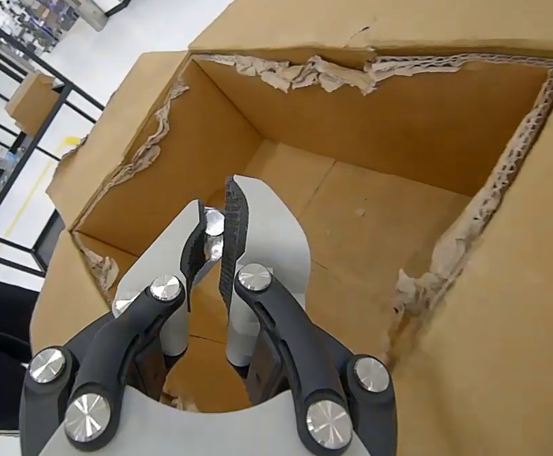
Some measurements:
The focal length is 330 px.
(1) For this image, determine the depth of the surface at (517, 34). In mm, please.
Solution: Roughly 152 mm.
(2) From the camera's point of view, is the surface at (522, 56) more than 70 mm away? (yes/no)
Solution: yes
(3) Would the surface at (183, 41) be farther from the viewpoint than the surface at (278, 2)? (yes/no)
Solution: yes
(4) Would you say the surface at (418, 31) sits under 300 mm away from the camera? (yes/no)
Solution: yes
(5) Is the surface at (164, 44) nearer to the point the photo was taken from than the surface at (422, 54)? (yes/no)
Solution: no
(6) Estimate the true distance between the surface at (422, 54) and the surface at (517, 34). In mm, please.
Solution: 45 mm
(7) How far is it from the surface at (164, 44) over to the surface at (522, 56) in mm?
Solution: Best guess: 2878 mm.
